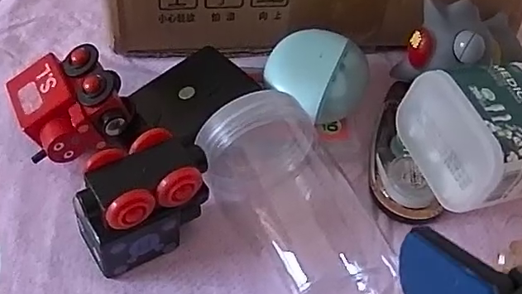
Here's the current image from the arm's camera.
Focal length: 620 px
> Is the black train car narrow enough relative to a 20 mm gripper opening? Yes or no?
no
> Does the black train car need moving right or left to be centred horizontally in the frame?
right
